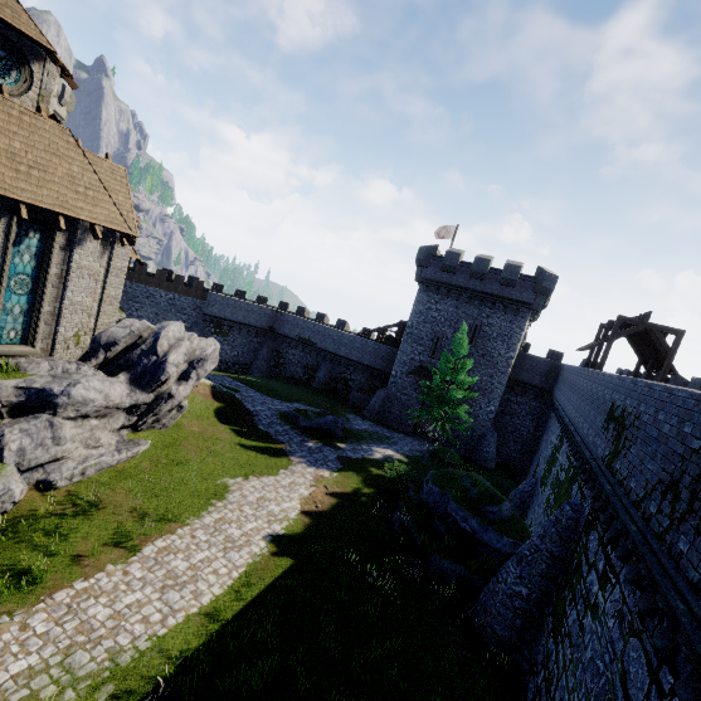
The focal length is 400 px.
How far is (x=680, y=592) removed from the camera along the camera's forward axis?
212 inches

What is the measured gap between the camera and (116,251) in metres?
19.8

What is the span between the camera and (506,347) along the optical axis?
35.2m

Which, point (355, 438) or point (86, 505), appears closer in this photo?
point (86, 505)

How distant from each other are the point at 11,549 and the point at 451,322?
1300 inches

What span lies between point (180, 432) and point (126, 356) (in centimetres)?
560

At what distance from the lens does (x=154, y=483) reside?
1645 cm

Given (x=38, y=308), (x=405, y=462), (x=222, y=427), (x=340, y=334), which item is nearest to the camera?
(x=38, y=308)

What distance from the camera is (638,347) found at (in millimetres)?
26368

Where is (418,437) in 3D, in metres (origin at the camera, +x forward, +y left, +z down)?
(37.67, -6.21, 8.11)

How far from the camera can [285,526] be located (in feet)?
56.1

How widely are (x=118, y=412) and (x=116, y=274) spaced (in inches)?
305

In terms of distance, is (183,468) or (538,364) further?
(538,364)

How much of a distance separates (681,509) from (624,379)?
280 inches

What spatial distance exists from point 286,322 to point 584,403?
35.2 m

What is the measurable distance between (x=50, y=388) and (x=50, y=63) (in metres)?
13.2

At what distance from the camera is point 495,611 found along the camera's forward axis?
47.2 ft

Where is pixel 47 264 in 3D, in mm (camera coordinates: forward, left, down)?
(14711, 11456, -3212)

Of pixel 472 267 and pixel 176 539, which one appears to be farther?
pixel 472 267

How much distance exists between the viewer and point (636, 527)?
313 inches

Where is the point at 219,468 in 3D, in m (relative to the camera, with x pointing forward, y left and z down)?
(19.87, 6.63, 5.96)

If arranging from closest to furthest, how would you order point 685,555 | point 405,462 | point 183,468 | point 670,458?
point 685,555 → point 670,458 → point 183,468 → point 405,462

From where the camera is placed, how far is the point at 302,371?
47.2m
